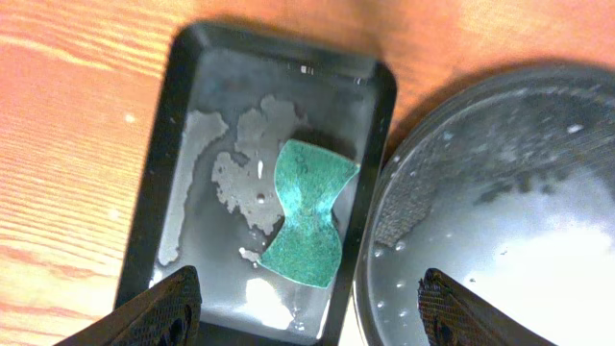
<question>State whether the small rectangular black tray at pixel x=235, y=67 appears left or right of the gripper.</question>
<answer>Left</answer>
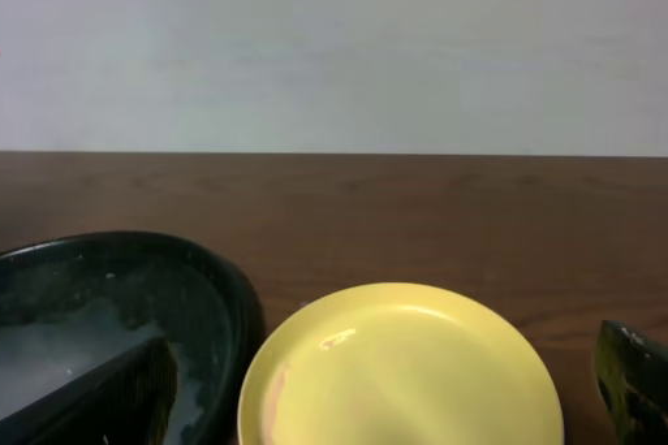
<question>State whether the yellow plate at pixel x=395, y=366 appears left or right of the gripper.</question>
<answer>Right</answer>
